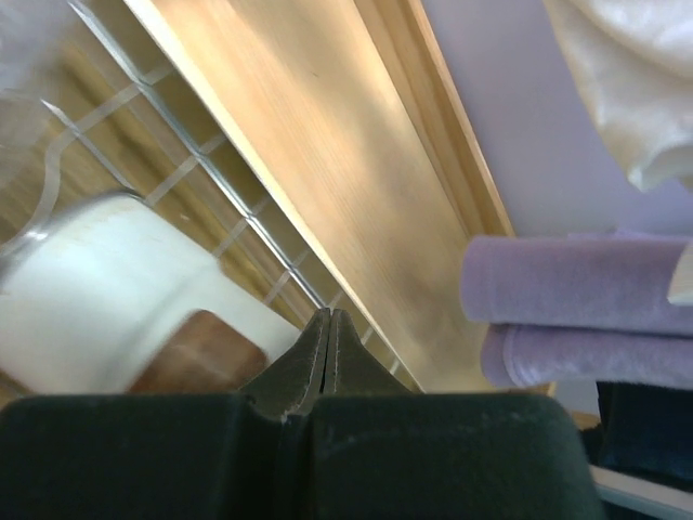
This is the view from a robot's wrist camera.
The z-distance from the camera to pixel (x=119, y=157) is 221 millimeters.
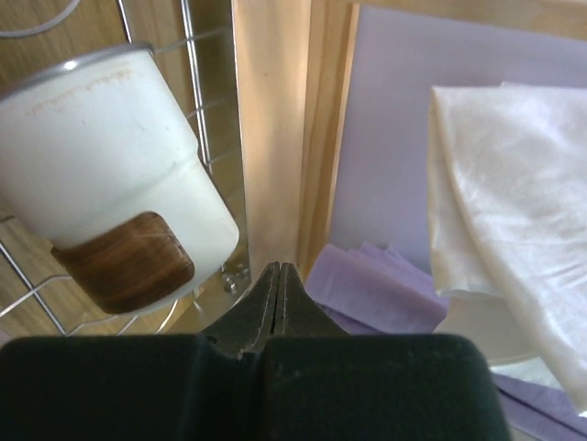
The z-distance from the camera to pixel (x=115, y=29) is 197 millimeters.
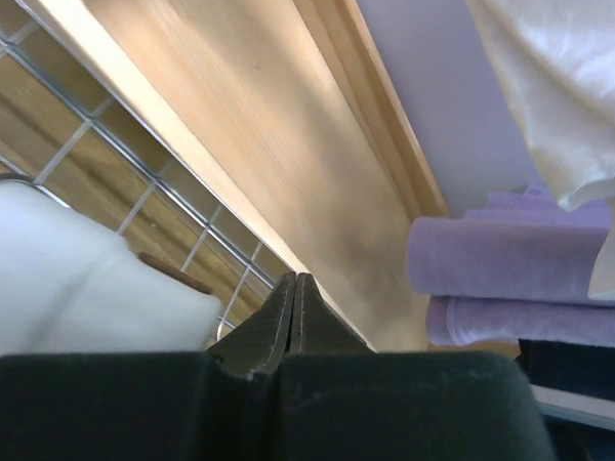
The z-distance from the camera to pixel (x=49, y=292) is 118 millimeters.
